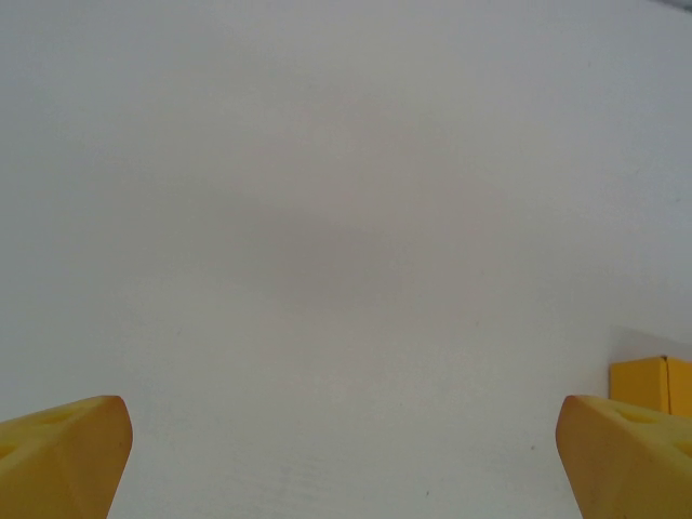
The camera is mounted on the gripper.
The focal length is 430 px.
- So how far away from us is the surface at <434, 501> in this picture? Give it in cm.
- 24.5 centimetres.
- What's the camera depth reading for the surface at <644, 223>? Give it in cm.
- 33.3 centimetres.
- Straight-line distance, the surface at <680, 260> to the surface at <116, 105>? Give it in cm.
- 44.1 centimetres.
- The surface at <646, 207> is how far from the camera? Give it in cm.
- 33.8 centimetres.
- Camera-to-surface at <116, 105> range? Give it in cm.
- 30.5 centimetres.
